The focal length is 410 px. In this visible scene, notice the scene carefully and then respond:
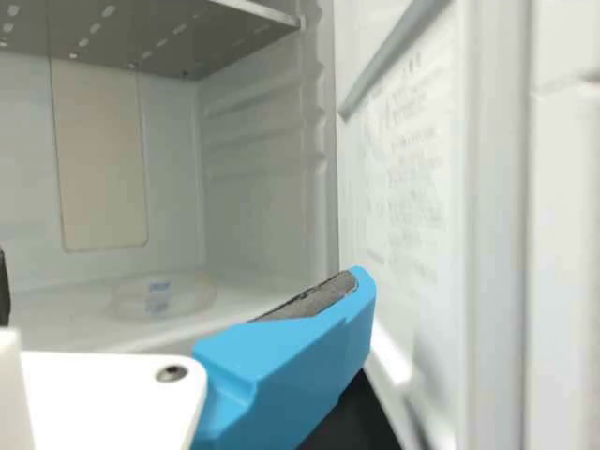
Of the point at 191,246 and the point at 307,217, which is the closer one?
the point at 307,217

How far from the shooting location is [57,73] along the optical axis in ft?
1.624

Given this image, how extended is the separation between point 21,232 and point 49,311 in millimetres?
140

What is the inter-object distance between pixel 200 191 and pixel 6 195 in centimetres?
23.2

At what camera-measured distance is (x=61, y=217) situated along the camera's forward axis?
50.7 centimetres

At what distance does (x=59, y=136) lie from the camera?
499 millimetres

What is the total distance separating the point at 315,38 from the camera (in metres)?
0.413

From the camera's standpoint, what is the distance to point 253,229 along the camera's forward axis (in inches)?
20.73

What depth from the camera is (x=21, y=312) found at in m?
0.398

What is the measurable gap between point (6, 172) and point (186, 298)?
0.858 feet

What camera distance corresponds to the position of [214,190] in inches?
23.46

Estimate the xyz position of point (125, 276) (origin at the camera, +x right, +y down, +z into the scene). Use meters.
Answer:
(-0.240, 0.069, 0.554)

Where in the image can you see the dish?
[162,297]

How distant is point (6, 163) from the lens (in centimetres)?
47.0

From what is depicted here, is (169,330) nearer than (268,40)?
Yes

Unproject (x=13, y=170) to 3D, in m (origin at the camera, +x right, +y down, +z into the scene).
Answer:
(-0.333, -0.063, 0.474)

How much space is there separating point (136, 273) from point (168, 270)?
43 millimetres
